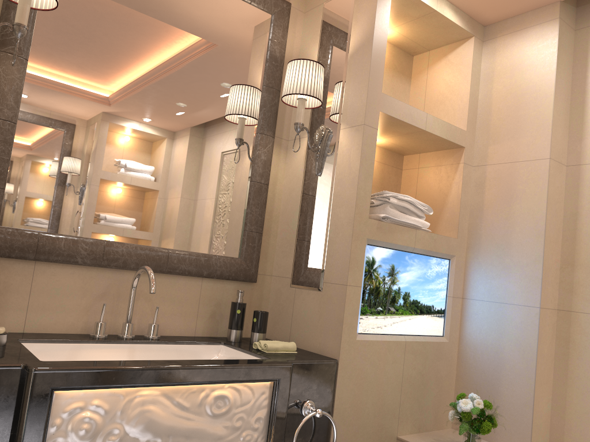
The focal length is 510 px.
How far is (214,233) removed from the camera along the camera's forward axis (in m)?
2.14

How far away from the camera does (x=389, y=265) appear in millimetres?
2140

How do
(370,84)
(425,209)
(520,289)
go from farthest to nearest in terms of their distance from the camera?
(425,209)
(520,289)
(370,84)

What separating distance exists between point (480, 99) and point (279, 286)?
1346 millimetres

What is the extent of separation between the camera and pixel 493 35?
2.52m

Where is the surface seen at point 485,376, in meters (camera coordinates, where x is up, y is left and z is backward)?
(-0.69, -0.85, -2.27)

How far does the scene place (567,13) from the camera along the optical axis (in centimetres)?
231

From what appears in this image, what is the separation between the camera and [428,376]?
226cm

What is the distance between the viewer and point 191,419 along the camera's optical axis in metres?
1.53

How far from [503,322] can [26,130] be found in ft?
6.67

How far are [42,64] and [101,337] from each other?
962 mm

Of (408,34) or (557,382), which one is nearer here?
(557,382)

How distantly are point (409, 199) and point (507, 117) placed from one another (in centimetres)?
67

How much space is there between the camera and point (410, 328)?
2.22m

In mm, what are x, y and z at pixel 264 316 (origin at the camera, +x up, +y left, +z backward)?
(-385, 122, -2065)

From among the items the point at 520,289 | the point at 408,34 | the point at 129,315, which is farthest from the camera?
the point at 408,34

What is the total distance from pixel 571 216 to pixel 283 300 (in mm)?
1315

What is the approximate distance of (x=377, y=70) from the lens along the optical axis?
6.81 feet

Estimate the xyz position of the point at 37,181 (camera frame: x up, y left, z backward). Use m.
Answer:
(0.14, 0.87, -1.73)

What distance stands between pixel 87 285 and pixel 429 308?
144 cm

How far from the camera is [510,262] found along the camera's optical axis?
2.26m

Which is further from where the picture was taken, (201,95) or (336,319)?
(201,95)

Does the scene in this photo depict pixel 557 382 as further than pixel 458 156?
No
